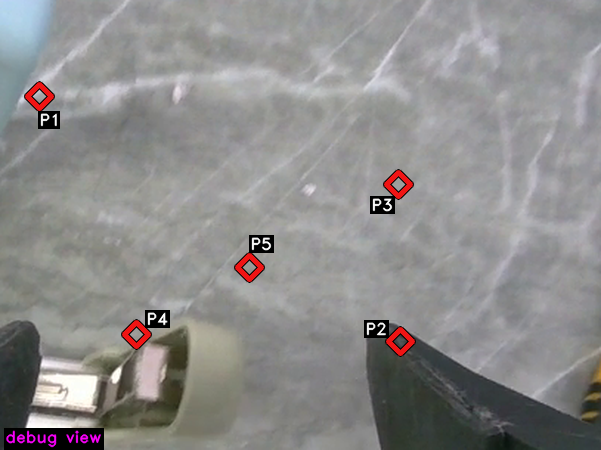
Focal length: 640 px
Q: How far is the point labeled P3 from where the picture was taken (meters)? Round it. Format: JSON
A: {"answer_m": 0.32}
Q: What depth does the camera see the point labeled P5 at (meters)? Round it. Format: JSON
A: {"answer_m": 0.28}
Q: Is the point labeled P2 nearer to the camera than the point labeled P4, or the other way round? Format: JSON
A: {"answer": "point labeled P2"}
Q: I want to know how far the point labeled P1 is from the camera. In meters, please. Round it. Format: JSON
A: {"answer_m": 0.28}
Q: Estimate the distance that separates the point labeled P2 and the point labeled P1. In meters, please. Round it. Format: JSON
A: {"answer_m": 0.22}
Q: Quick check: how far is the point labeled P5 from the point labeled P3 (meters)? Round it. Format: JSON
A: {"answer_m": 0.09}
